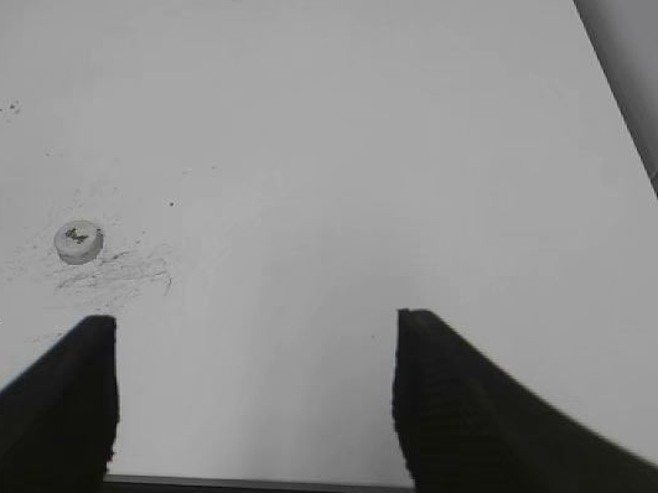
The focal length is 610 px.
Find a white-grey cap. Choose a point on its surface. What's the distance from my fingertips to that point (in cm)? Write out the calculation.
Where the fingertips would meet: at (258, 360), depth ≈ 12.1 cm
White-grey cap: at (78, 240), depth ≈ 39.9 cm
Forward = object depth - fingertip depth = 39.9 - 12.1 = 27.8 cm
Right of the fingertips ≈ -12.0 cm
Down from the fingertips ≈ -2.1 cm
Distance = sqrt(forward^2 + right^2 + down^2) = sqrt(27.8^2 + (-12.0)^2 + (-2.1)^2) = 30.4 cm
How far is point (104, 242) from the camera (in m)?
0.410
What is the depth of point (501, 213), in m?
0.423
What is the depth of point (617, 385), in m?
0.351
